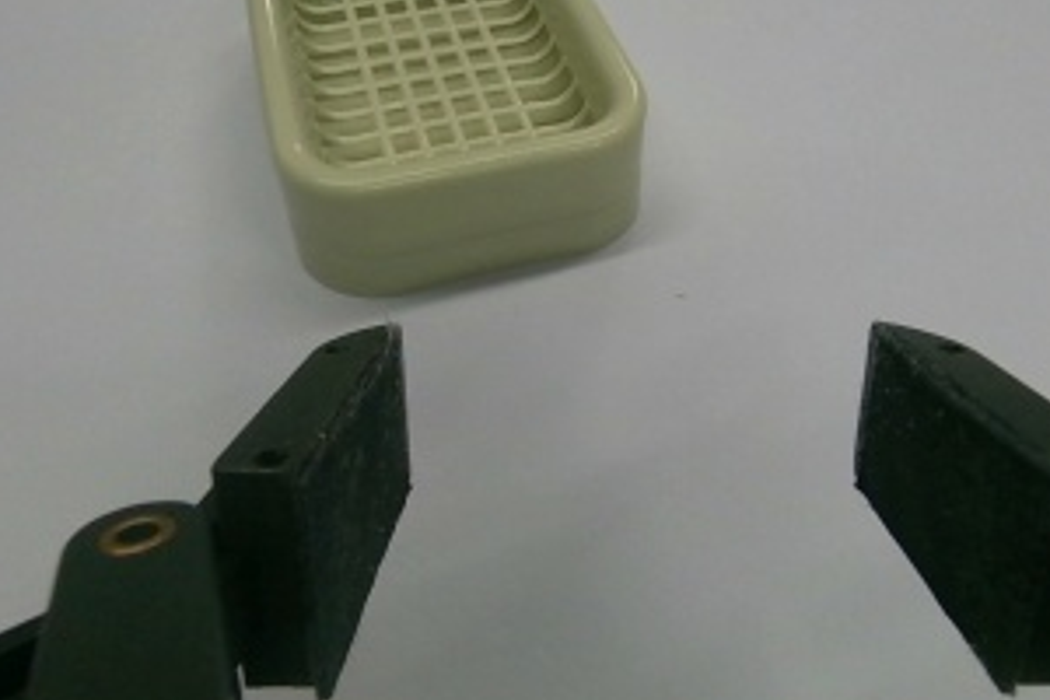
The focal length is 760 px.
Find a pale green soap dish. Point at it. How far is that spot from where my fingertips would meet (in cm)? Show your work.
Where the fingertips would meet: at (621, 383), depth ≈ 11.4 cm
Pale green soap dish: at (456, 96), depth ≈ 20.0 cm
Forward = object depth - fingertip depth = 20.0 - 11.4 = 8.6 cm
Right of the fingertips ≈ -3.6 cm
Down from the fingertips ≈ -7.0 cm
Straight-line distance = √(forward² + right² + down²) = √(8.6² + (-3.6)² + (-7.0)²) = 11.7 cm
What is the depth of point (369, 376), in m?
0.086
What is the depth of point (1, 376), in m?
0.164
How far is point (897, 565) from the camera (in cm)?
14.5
